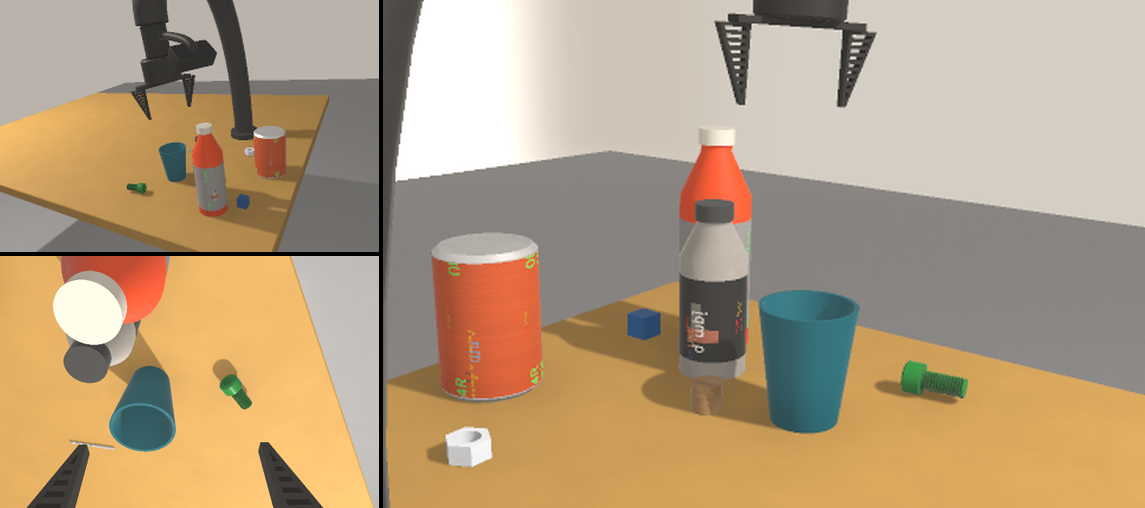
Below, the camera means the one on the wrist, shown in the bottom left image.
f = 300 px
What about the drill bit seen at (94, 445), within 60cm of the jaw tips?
yep
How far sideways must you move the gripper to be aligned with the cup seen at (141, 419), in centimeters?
The horizontal offset in the image from the tool tip to the cup seen at (141, 419) is 4.2cm left.
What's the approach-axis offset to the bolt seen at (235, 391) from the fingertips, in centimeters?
To be level with the bolt seen at (235, 391), the gripper must still advance 18.0cm.
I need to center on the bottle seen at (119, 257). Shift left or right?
To reach the bottle seen at (119, 257), the hand has to go left.
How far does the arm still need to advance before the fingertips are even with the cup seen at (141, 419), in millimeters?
Along the gripper's pointing direction, the cup seen at (141, 419) lies ahead of the fingertips by 166mm.
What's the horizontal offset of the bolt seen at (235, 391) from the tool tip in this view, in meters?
The side-to-side move that centers the gripper on the bolt seen at (235, 391) is 0.071m right.
